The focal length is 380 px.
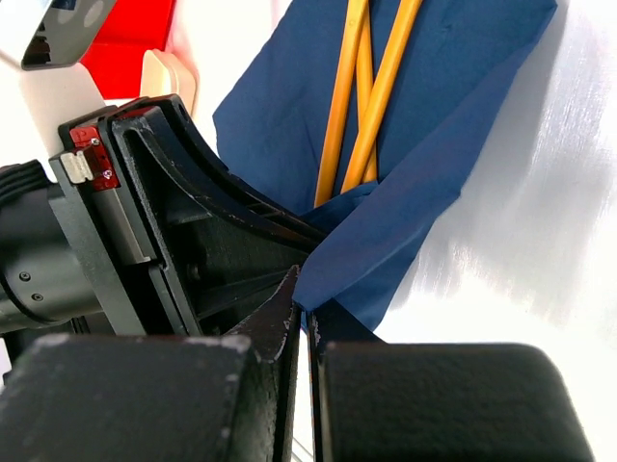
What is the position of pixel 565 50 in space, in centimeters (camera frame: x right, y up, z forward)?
(8.0, 5.6, 11.6)

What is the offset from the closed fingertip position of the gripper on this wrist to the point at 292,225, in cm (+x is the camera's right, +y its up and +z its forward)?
(-0.5, 2.0, 2.5)

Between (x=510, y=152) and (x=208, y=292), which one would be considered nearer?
(x=510, y=152)

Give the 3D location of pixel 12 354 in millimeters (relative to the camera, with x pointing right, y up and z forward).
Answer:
(-297, -124, 372)

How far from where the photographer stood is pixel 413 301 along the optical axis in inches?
7.02

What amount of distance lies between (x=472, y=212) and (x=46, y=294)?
0.164 m

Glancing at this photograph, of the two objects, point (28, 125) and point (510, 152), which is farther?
point (510, 152)

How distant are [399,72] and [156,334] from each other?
14.5 centimetres

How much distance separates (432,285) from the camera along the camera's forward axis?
0.169 m

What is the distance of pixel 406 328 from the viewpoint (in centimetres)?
18.5

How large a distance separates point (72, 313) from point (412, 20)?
0.577ft

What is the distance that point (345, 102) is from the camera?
0.587 ft

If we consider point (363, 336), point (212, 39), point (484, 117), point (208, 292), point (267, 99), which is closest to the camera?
point (363, 336)

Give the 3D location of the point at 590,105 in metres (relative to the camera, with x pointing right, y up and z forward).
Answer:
(0.086, 0.039, 0.115)

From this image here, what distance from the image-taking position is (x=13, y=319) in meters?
0.140

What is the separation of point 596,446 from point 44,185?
22.0 cm

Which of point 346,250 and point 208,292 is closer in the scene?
point 346,250

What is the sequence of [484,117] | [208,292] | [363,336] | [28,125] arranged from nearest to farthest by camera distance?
[363,336], [28,125], [484,117], [208,292]

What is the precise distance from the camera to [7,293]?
133 millimetres

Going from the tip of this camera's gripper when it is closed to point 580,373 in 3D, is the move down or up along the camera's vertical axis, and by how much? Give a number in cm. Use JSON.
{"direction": "down", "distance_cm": 3.3}

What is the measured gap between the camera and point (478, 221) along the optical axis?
5.82 inches

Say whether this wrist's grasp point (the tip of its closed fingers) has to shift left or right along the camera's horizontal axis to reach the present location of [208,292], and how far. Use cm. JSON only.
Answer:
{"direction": "left", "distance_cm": 3.9}

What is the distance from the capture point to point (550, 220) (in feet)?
0.424

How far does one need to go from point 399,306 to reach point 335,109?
0.101 meters

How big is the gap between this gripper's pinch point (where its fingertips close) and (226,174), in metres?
0.057

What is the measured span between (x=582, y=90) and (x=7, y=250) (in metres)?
0.198

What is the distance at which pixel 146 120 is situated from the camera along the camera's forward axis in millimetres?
115
